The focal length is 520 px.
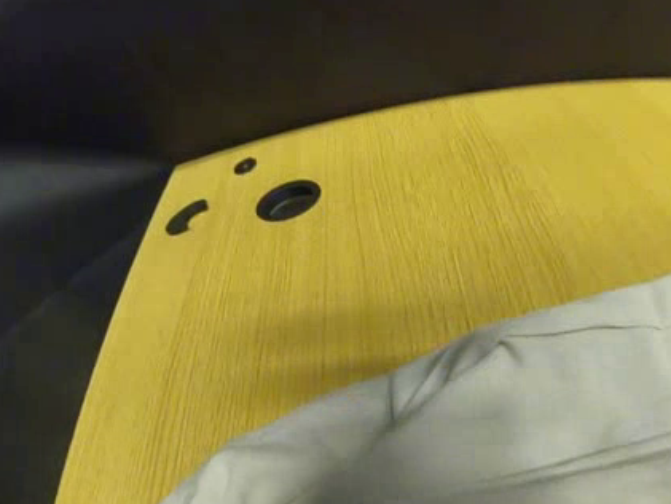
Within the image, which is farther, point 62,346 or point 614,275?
point 62,346

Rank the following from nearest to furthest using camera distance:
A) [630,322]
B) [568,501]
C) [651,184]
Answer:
[568,501] → [630,322] → [651,184]

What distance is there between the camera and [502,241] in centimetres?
32.3

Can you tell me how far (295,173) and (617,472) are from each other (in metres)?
0.40

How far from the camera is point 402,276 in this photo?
0.32m

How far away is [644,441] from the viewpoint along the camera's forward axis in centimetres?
17.0

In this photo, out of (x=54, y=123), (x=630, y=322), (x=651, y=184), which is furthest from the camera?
(x=54, y=123)

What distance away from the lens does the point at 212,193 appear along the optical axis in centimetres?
50.9

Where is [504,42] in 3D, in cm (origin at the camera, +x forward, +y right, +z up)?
(42.0, 15.4, 22.7)

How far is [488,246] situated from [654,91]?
329 millimetres

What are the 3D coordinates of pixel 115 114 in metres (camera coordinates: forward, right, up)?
(0.467, -0.213, 0.169)

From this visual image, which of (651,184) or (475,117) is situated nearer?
(651,184)

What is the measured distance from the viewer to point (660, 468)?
0.519ft

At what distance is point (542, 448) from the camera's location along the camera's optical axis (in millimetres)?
178

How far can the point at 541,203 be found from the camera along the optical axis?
1.129 ft

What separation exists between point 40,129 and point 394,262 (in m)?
0.39

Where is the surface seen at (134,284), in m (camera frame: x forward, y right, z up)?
(0.418, -0.173, -0.027)

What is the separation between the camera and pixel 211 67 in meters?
0.43

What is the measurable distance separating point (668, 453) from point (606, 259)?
15.3cm

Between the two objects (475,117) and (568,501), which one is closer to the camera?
(568,501)

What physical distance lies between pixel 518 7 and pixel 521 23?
0.02 metres

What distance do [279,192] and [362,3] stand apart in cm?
20.8

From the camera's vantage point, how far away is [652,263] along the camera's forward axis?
0.27 meters
